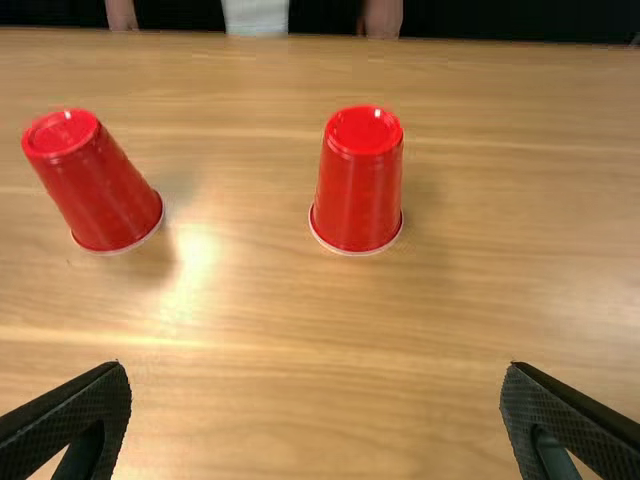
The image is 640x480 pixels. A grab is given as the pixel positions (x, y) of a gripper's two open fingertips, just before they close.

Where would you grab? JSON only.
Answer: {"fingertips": [[32, 190], [130, 142]]}

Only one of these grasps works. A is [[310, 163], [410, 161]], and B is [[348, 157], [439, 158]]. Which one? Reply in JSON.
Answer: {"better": "A", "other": "finger_hits_object"}

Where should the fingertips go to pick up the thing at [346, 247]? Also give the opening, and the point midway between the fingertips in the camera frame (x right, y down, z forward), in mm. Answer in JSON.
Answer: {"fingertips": [[308, 160], [412, 169]], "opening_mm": 89, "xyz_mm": [40, -65, 332]}

